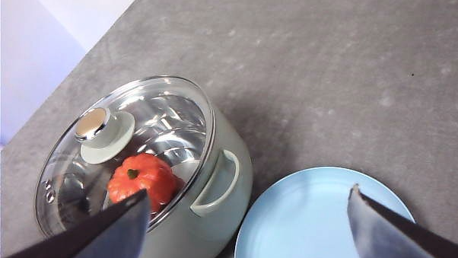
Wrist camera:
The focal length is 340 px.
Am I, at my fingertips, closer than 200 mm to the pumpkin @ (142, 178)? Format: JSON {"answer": false}
